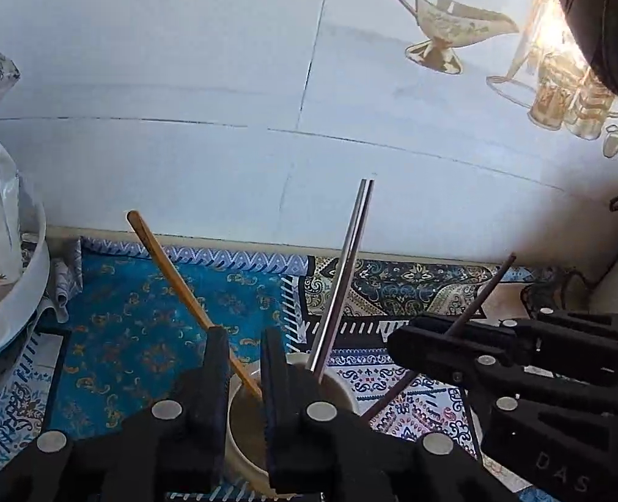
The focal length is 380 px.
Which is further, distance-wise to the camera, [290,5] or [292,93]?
[292,93]

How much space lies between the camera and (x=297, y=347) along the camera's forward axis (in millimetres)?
361

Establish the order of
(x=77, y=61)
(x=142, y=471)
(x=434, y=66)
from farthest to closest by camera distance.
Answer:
(x=434, y=66)
(x=77, y=61)
(x=142, y=471)

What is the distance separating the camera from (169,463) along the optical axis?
0.067 metres

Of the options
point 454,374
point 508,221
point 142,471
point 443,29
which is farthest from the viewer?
point 508,221

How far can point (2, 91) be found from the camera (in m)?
0.152

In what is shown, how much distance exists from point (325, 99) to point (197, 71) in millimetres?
102

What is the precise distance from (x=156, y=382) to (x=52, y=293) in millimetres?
125

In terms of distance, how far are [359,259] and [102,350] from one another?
0.270 m

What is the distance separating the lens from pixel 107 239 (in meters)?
0.335

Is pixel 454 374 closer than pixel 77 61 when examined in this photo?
Yes

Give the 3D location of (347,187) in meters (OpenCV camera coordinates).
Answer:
(0.037, -0.059, 0.348)

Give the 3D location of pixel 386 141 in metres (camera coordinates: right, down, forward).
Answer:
(0.070, -0.095, 0.317)

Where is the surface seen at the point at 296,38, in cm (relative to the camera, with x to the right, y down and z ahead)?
(-0.4, -15.4, 24.4)

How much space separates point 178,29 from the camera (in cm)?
22.4

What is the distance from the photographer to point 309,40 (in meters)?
0.246

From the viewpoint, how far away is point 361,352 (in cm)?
37.4

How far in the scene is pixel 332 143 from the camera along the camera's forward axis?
0.313 meters

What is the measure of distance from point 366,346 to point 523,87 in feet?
0.984

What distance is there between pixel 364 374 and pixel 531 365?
22.4 centimetres

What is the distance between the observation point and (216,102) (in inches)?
10.71

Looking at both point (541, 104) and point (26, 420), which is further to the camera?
point (541, 104)

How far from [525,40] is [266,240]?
1.060 feet
